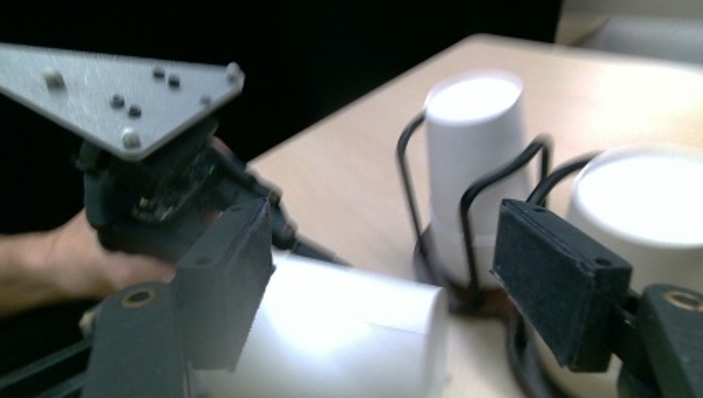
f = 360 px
The surface at x=569, y=33 farther than the surface at x=652, y=33 by? Give it in centimeters. Format: JSON
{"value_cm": 26.7}
Give the 3D distance separating the surface at x=569, y=33 and the surface at x=652, y=33. Give it in centimeters. Format: JSON
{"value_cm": 34.1}
So how far away from us is the surface at x=315, y=178 in this picture? Give it in centimeters. Format: JSON
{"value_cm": 46.6}
Where along the depth axis is the surface at x=218, y=266, counting from the camera? Give it in centimeters. Format: JSON
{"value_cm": 6.9}
At what distance from the camera does the surface at x=675, y=330 appear? Give it in centimeters. Format: JSON
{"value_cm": 5.2}
Tell me the depth offset from the surface at x=670, y=271 to the surface at x=317, y=236. Give it in centimeters. Format: JSON
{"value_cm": 25.8}
